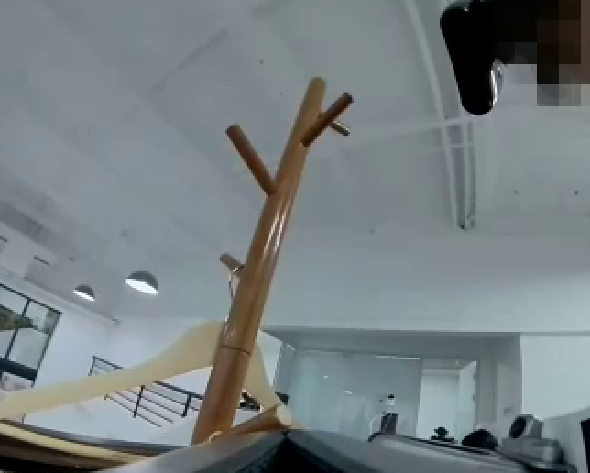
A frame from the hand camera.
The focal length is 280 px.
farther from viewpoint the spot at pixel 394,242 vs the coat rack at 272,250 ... the spot at pixel 394,242
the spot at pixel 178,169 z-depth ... 11 feet
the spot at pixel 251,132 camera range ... 10 feet
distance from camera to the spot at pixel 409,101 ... 7 feet
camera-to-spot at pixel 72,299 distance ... 17 feet
